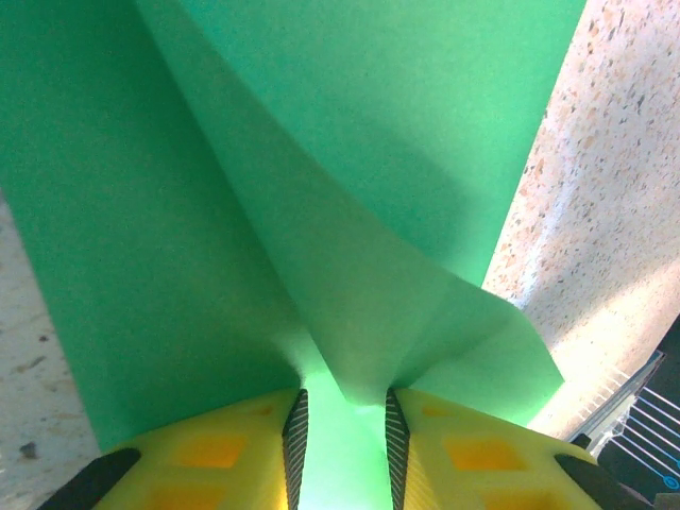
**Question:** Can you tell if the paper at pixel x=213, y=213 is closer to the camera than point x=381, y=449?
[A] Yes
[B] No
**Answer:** [A]

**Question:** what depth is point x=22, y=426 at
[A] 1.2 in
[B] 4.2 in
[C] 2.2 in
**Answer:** [C]

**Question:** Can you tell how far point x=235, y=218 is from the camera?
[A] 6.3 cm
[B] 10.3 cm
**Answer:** [A]

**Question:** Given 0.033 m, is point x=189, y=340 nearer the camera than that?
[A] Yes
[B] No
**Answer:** [B]

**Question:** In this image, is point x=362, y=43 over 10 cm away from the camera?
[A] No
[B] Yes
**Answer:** [A]

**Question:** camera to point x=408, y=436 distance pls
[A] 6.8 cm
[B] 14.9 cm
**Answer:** [A]

